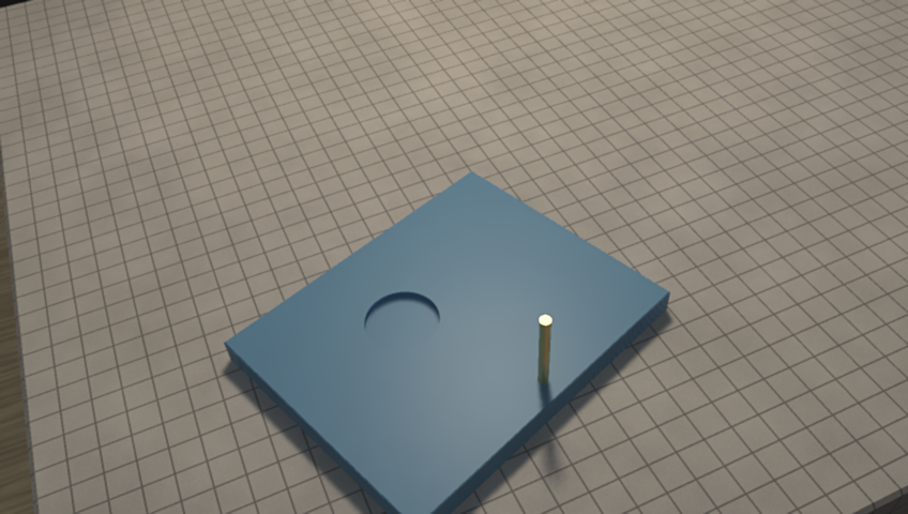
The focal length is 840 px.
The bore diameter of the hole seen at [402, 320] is 4 cm.
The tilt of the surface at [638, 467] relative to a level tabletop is 0 degrees.
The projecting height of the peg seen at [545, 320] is 4 cm.
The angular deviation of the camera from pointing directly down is 44 degrees.
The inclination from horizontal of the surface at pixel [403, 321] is 0 degrees.
